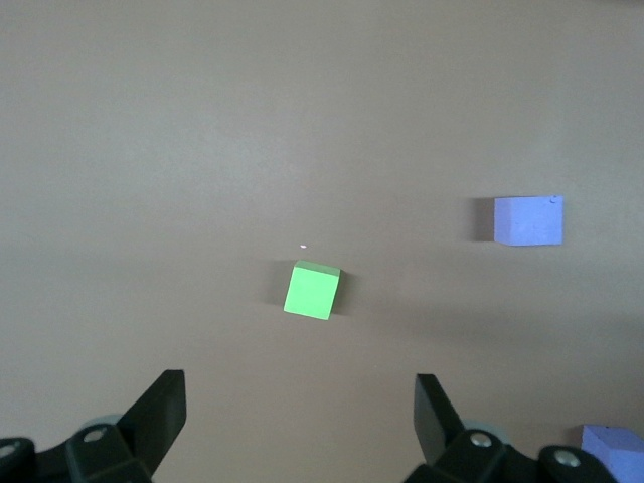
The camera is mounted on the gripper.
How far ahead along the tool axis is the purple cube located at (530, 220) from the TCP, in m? The purple cube located at (530, 220): 0.319 m.
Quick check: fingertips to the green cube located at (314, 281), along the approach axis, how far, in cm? About 33.7 cm along the axis.
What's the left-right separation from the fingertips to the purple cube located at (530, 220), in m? 0.262 m right or so.
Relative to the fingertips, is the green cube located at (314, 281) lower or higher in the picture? In the picture, the green cube located at (314, 281) appears higher than the fingertips.
